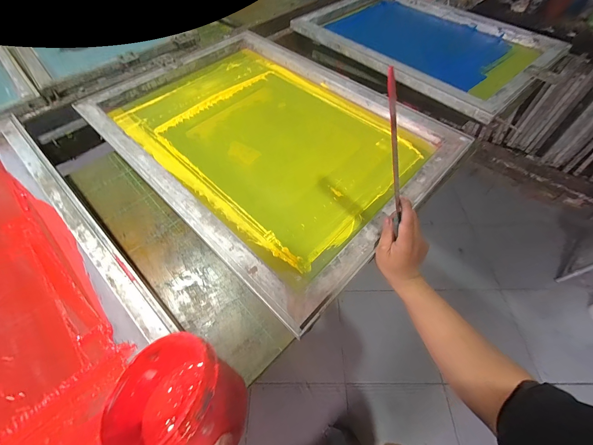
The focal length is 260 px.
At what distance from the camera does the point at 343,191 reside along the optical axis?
0.502 m

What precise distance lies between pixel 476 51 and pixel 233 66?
2.772 ft

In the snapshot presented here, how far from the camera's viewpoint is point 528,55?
0.685 metres

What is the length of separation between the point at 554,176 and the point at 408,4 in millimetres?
1473

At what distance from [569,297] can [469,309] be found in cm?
43.3

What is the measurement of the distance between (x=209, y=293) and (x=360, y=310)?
0.967 m

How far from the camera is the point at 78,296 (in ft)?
1.284

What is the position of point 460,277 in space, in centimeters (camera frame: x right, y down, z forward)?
(85.8, 28.6, 137.6)

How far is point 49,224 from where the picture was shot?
1.485ft

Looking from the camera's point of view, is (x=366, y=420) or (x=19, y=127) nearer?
(x=19, y=127)

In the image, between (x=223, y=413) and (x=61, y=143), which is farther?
(x=61, y=143)

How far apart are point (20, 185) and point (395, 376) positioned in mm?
1321

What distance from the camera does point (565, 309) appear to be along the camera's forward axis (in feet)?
3.987

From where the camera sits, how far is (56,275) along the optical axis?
0.406 m

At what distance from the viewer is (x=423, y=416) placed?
3.274ft

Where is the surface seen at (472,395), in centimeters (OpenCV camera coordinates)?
(21.9, 21.6, 32.9)

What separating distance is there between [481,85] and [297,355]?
1.211 m

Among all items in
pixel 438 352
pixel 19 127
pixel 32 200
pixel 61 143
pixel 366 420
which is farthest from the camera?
pixel 366 420

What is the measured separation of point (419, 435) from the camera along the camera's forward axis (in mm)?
966

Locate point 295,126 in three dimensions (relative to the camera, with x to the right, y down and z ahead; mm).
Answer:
(-2, -225, 622)

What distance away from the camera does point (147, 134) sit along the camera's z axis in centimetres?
59.3

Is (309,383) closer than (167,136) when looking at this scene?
No

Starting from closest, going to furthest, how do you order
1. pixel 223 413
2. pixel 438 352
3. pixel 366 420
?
pixel 223 413 < pixel 438 352 < pixel 366 420
